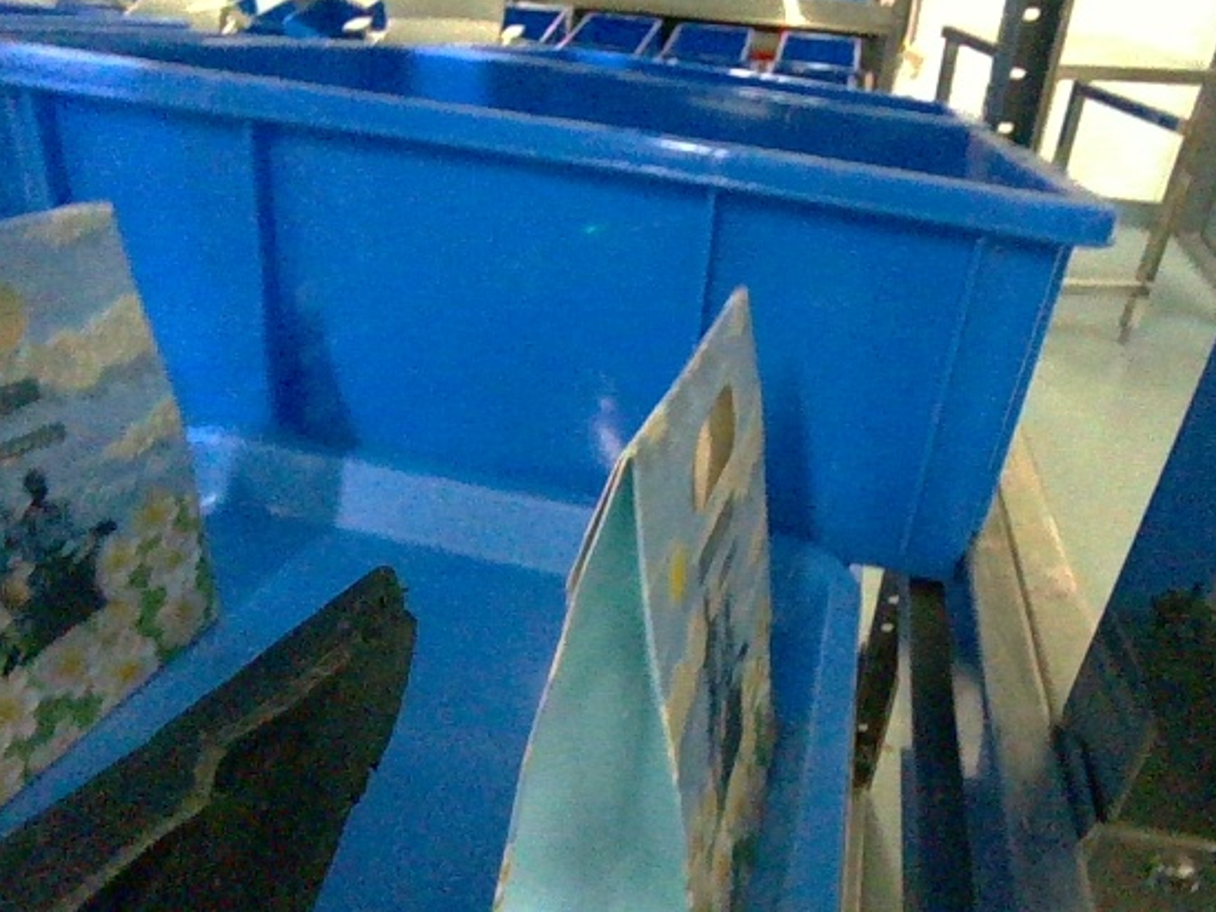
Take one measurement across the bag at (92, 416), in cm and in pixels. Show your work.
Actual size ≈ 16.0 cm
Opposite edges: (92, 205), (92, 724)
Size in the image = 724 - 205 = 519 px
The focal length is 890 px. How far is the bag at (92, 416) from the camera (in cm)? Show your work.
Distance from the camera = focal length · actual size / size in the image = 890 · 16.0 / 519 = 27.4 cm
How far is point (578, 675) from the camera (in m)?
0.153
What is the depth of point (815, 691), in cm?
29.9
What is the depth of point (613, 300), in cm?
35.0
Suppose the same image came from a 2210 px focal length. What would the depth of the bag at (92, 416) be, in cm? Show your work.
Distance from the camera = focal length · actual size / size in the image = 2210 · 16.0 / 519 = 68.1 cm
